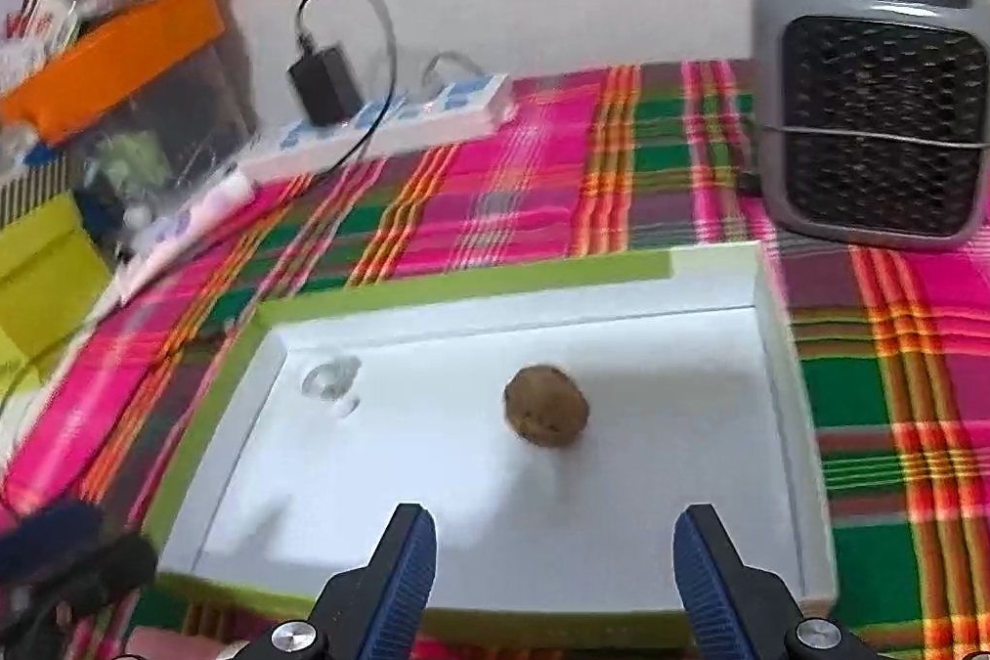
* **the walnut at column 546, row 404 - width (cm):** 3.2
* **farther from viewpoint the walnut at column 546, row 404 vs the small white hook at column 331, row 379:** small white hook
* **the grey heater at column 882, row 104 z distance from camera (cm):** 20.1
